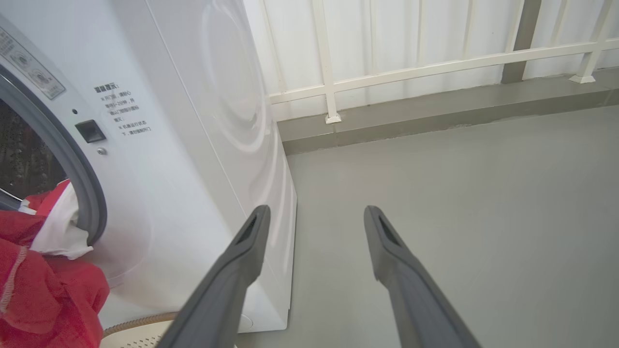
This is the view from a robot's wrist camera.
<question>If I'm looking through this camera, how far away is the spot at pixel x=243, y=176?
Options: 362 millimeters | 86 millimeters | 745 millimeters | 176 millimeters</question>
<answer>362 millimeters</answer>
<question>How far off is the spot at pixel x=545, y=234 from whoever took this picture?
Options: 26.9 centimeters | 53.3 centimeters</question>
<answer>53.3 centimeters</answer>
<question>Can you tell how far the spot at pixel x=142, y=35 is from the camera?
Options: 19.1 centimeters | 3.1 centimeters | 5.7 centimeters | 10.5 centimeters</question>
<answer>19.1 centimeters</answer>
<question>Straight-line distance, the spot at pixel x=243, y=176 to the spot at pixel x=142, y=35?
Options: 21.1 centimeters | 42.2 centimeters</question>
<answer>21.1 centimeters</answer>
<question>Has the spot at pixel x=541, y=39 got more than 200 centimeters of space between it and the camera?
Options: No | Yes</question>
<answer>No</answer>
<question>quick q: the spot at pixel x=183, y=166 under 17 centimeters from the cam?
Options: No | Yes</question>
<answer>No</answer>
